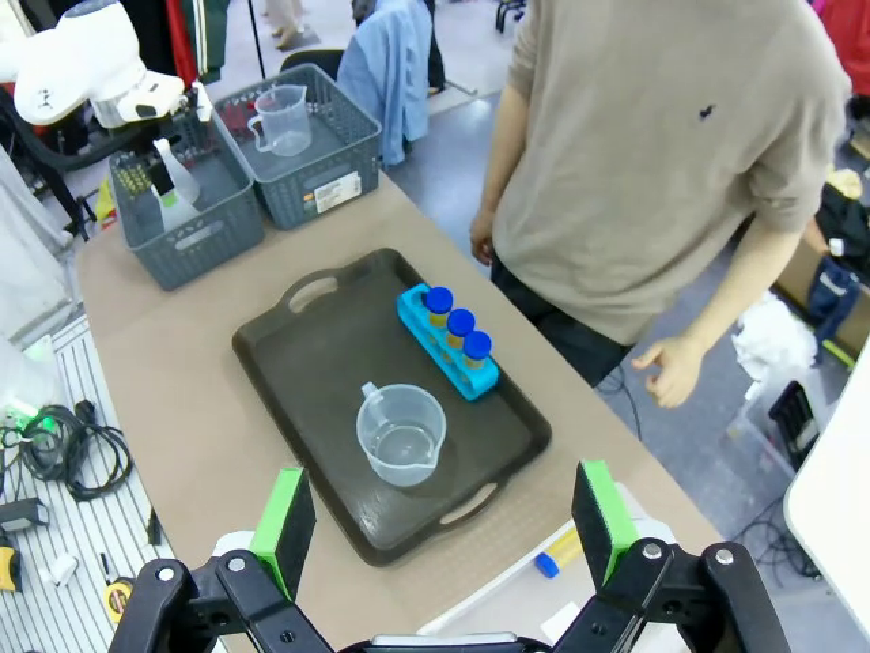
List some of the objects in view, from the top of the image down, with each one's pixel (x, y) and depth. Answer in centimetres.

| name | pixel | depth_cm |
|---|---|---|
| light blue jacket | [384, 68] | 166.8 |
| clear plastic beaker | [280, 127] | 82.2 |
| gray plastic basket | [341, 162] | 75.2 |
| white spray bottle | [184, 181] | 78.7 |
| gray plastic basket | [230, 222] | 71.2 |
| white plastic bag | [771, 338] | 166.5 |
| dark brown tray | [309, 357] | 68.3 |
| blue tube rack | [472, 384] | 61.6 |
| white plastic bag | [27, 385] | 71.1 |
| clear measuring jug | [400, 429] | 59.7 |
| black cable coil | [55, 444] | 72.0 |
| yellow tape measure | [117, 593] | 58.0 |

